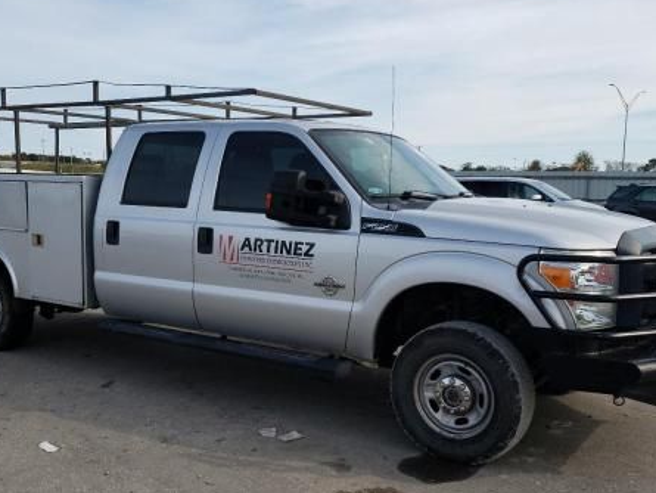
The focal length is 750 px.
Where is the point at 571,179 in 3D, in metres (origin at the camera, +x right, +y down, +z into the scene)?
(10.85, -2.98, 34.15)

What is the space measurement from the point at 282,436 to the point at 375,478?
2.82ft

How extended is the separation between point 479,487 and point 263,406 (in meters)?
1.89

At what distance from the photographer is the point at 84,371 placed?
6286mm

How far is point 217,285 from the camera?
5.32 meters

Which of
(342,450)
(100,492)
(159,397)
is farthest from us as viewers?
(159,397)

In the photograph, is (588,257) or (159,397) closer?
(588,257)

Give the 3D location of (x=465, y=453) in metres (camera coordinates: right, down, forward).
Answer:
(0.79, 1.19, 4.28)

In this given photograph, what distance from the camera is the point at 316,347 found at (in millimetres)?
5001

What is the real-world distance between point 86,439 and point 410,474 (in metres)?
2.03

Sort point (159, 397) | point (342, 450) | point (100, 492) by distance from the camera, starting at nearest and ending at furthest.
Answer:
1. point (100, 492)
2. point (342, 450)
3. point (159, 397)

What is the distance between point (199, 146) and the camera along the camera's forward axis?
5.60 metres

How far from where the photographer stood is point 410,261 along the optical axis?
4.50 m

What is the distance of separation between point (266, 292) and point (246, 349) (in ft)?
1.36

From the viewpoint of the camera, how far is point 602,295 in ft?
13.1

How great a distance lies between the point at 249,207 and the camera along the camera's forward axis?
17.1ft

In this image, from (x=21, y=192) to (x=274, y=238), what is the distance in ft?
8.81

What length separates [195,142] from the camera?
18.5ft

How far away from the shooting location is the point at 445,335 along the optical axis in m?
4.36

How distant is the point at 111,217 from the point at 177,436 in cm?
198

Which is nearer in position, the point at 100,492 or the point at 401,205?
the point at 100,492

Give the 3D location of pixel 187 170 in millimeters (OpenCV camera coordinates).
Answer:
(-1040, -562, 5605)

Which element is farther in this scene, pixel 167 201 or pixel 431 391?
pixel 167 201
